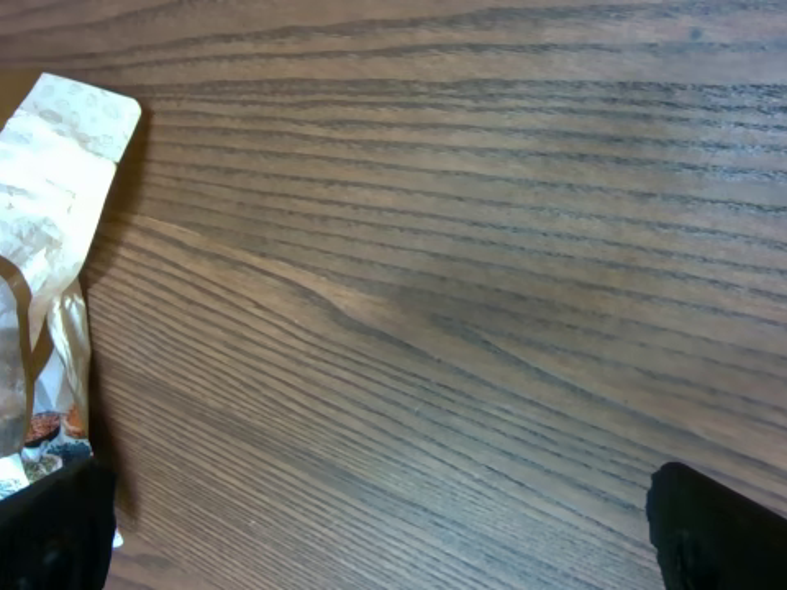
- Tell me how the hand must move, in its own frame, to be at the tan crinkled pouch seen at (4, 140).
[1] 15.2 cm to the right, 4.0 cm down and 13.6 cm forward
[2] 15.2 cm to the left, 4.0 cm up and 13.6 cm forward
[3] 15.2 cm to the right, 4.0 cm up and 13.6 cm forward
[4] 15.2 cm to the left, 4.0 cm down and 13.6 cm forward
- 2
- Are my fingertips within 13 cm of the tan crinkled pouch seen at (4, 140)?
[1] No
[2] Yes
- 1
